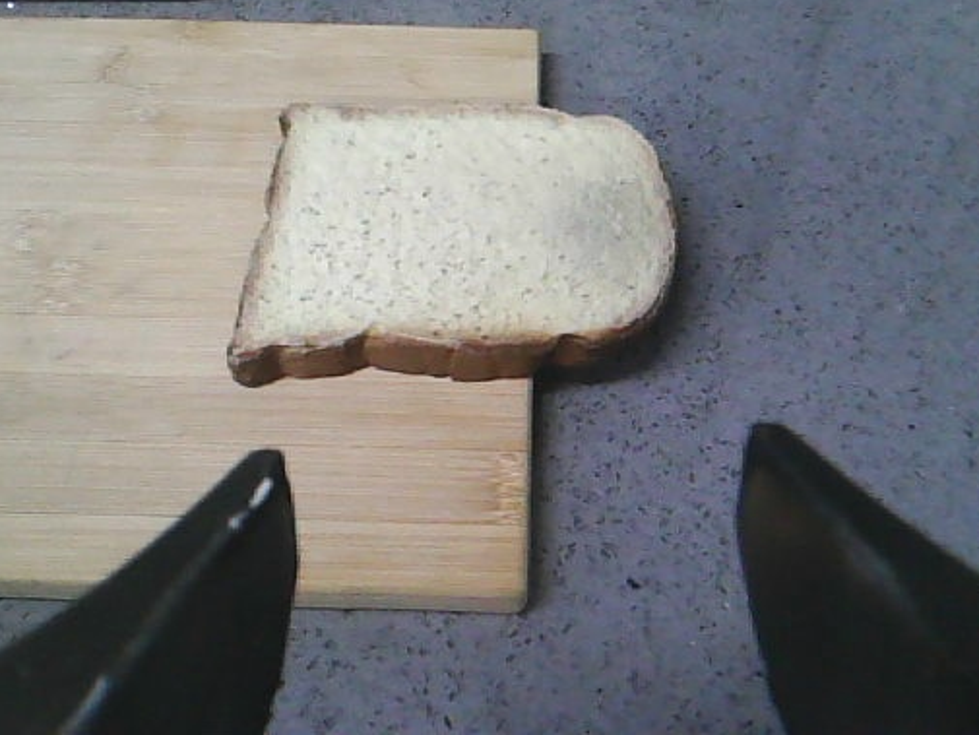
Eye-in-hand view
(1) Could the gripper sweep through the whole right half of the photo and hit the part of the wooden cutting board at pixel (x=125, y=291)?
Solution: No.
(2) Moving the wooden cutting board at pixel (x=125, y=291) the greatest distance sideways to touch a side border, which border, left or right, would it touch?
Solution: Right.
